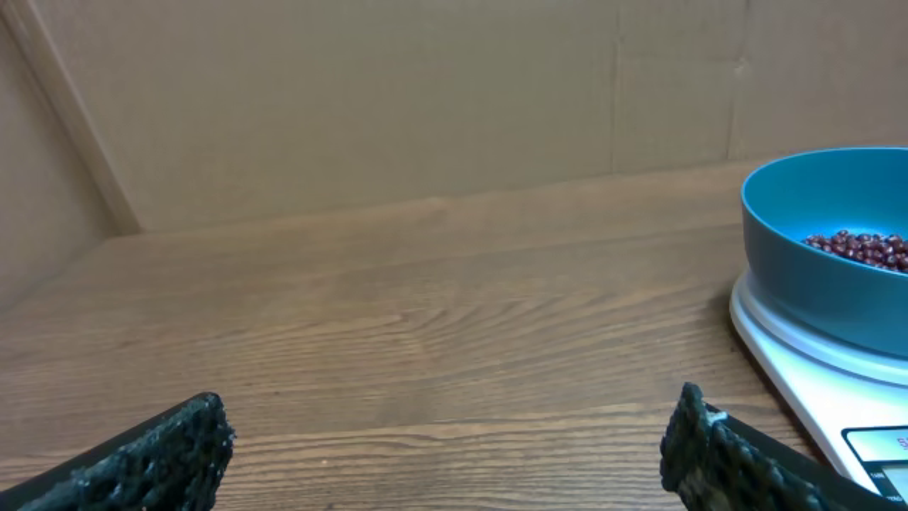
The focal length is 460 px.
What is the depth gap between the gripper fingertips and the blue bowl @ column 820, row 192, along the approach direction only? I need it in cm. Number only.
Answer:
25.1
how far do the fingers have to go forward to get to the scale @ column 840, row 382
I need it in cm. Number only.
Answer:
12.9
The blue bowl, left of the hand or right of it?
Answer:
right
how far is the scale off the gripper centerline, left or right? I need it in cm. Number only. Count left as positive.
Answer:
-21.7
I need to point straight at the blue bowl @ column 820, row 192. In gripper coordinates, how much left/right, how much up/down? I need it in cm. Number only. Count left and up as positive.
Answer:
(-26.8, -3.2)
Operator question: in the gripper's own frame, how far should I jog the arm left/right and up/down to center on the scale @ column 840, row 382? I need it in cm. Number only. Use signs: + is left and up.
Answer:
(-21.7, -10.4)
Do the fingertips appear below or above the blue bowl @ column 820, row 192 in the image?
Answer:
below
